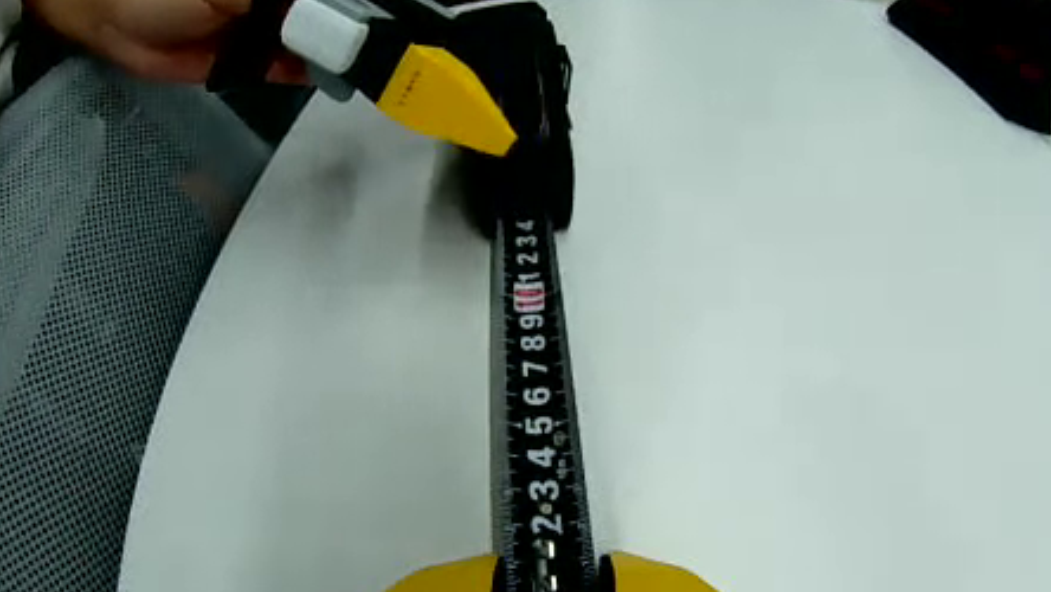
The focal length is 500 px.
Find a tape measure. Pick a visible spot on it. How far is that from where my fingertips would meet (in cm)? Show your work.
Where the fingertips would meet: pixel (569, 535), depth ≈ 12.5 cm
Tape measure: pixel (543, 543), depth ≈ 11.2 cm
Forward = object depth - fingertip depth = 11.2 - 12.5 = -1.3 cm
Right of the fingertips ≈ -0.7 cm
Down from the fingertips ≈ -0.5 cm
Distance = sqrt(forward^2 + right^2 + down^2) = sqrt((-1.3)^2 + (-0.7)^2 + (-0.5)^2) = 1.6 cm
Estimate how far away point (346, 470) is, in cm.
15.1
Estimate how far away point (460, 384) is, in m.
0.168
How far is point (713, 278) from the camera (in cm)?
18.7
